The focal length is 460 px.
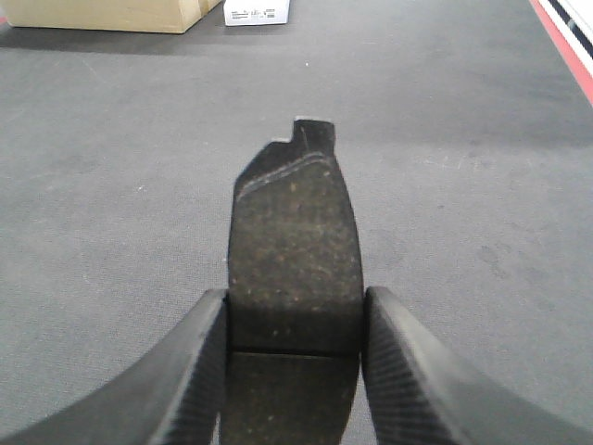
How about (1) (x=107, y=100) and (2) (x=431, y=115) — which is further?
(1) (x=107, y=100)

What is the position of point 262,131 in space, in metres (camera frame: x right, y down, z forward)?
(-0.047, -0.107, 0.632)

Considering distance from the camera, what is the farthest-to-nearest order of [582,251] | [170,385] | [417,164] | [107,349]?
[417,164], [582,251], [107,349], [170,385]

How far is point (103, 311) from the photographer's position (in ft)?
1.33

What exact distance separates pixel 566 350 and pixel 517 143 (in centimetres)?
30.7

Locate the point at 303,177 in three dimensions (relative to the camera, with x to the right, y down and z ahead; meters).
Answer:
(0.002, -0.008, 0.123)

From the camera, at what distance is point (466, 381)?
7.6cm

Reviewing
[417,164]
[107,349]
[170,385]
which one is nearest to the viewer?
[170,385]

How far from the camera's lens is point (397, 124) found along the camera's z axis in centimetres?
63.4

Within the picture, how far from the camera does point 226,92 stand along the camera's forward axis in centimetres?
73.1

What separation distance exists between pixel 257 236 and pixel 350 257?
2.5cm

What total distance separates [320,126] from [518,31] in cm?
87.8

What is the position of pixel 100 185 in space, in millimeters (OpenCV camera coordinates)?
(-236, -27, 551)

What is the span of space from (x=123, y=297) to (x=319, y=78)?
0.49 m

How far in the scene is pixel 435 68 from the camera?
0.76 m

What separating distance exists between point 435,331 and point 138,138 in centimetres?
46.4

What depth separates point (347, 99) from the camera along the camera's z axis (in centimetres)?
69.5

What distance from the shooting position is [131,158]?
597 millimetres

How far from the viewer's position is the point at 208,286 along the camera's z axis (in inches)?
16.56

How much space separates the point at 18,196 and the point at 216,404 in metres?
0.54

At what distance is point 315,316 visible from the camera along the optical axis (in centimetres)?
11.6

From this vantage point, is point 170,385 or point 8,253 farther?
point 8,253
